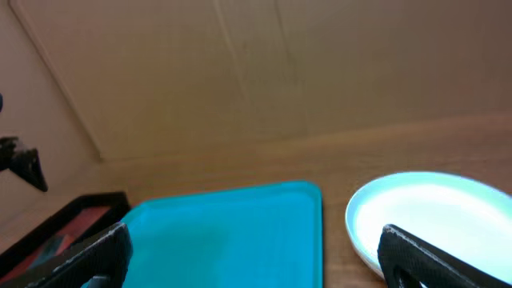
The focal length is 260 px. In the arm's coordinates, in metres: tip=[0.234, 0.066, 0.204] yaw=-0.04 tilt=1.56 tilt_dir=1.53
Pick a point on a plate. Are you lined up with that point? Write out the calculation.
Plate: at (449, 208)
Going straight down, the gripper lands: below the picture
Offset right in the picture: about 0.192 m
Offset up in the picture: about 0.190 m
Picture right, in the arm's axes = (cos(yaw), sin(yaw)) = (cos(-0.04), sin(-0.04)) = (0.999, -0.040)
Picture up, in the arm's axes = (-sin(yaw), cos(yaw)) = (0.040, 0.999)
Move = offset right * picture right + offset up * picture up = 0.192 * (0.999, -0.040) + 0.190 * (0.040, 0.999) = (0.199, 0.182) m
Target = tip + move = (0.234, 0.066) + (0.199, 0.182) = (0.433, 0.248) m
Distance to move = sqrt(0.199^2 + 0.182^2) = 0.270 m
Lined up (within 0.02 m)? 0.270 >= 0.02, so no
